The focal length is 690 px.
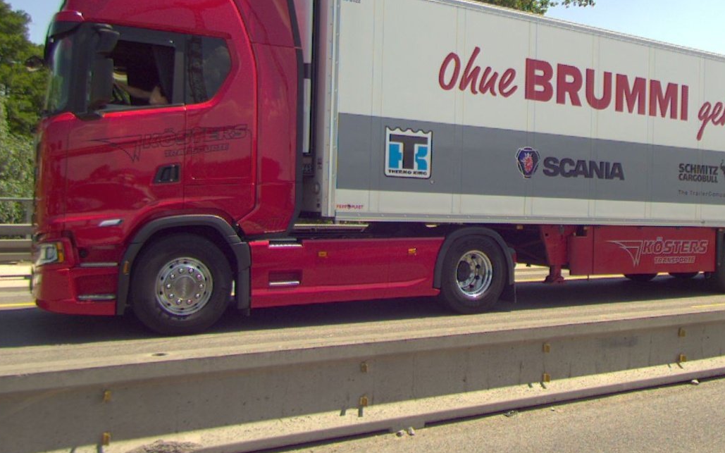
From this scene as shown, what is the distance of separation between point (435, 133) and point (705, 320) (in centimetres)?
407

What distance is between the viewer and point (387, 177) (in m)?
8.59

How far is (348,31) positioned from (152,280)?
3523 millimetres

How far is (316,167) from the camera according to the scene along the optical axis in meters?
8.50

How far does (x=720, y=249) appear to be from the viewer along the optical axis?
455 inches

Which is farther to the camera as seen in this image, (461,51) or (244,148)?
(461,51)

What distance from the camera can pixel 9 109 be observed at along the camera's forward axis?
169 feet

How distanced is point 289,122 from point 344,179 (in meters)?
0.92

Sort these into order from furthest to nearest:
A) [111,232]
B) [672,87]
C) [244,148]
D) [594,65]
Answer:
[672,87] > [594,65] > [244,148] > [111,232]

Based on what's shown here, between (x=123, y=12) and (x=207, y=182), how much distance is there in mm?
1864

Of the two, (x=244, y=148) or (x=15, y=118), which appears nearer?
(x=244, y=148)

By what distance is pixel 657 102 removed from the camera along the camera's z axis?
10.8m

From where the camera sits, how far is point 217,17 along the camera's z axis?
7.69 meters

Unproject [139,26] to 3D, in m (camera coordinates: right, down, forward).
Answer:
(-2.29, -1.99, 7.33)

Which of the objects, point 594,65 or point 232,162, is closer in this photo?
point 232,162

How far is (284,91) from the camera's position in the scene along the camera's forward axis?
7.96 meters

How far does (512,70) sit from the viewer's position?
30.9 feet

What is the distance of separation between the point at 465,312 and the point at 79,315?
15.1ft

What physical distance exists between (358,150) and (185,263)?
2338 mm

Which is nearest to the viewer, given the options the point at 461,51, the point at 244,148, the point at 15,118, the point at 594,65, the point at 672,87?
the point at 244,148

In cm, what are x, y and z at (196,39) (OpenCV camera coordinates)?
(-178, -194, 762)

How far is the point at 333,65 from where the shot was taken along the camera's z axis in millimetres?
8360

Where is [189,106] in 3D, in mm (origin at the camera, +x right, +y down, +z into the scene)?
(-1835, -1237, 7564)
